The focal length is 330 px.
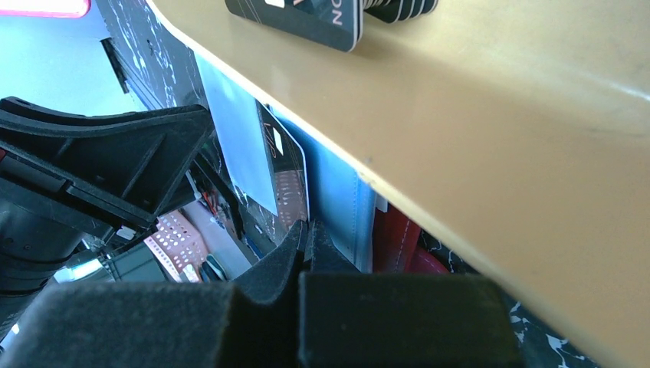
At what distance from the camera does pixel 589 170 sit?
0.046 m

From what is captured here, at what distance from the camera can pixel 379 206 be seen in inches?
4.63

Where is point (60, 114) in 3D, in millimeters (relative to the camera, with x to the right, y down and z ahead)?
(-174, -48, 215)

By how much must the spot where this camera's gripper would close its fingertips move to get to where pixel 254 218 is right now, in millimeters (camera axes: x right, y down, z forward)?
(-58, 11, 158)

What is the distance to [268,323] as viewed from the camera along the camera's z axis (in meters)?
0.047

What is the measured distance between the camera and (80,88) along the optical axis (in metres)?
0.529

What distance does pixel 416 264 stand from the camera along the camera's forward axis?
0.120m

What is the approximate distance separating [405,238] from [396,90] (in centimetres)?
6.7

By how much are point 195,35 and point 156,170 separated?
6.32 inches

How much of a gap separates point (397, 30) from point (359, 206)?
2.40 inches

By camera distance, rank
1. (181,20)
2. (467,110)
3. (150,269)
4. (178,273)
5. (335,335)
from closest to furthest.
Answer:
(335,335) → (467,110) → (181,20) → (178,273) → (150,269)

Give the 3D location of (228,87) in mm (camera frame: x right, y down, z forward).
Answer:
(-51, -53, 174)

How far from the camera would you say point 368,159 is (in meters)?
0.047

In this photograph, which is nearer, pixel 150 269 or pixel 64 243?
pixel 64 243

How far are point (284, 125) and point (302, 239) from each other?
0.167 feet

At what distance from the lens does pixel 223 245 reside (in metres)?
0.530

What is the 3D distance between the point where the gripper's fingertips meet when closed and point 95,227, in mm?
137

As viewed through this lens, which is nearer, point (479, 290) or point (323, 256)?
point (479, 290)

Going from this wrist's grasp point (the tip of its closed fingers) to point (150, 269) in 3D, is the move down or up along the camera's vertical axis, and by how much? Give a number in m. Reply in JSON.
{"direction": "down", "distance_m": 0.577}

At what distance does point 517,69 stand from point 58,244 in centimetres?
25.0

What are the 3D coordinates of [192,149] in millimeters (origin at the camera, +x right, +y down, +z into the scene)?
(-91, -26, 225)

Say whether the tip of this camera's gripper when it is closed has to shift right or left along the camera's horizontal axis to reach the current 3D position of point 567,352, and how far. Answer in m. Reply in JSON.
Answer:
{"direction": "right", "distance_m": 0.073}

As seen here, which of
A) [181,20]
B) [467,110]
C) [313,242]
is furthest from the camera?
[313,242]

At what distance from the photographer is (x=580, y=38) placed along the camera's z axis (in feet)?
0.178

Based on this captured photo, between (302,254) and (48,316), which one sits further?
(302,254)

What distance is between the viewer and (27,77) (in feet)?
1.566

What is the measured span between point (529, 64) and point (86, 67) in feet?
2.100
